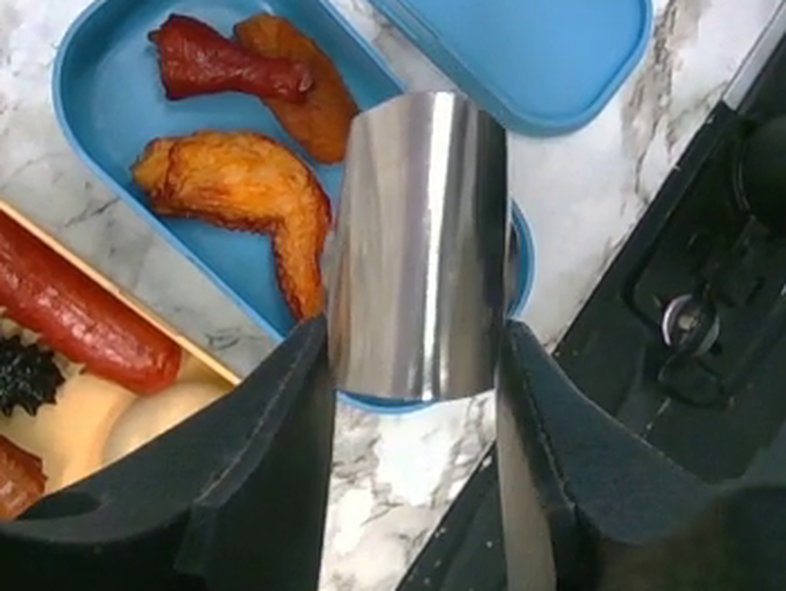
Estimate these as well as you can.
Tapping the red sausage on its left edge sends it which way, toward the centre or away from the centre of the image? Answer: Toward the centre.
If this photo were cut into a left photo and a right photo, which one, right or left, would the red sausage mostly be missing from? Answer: Right.
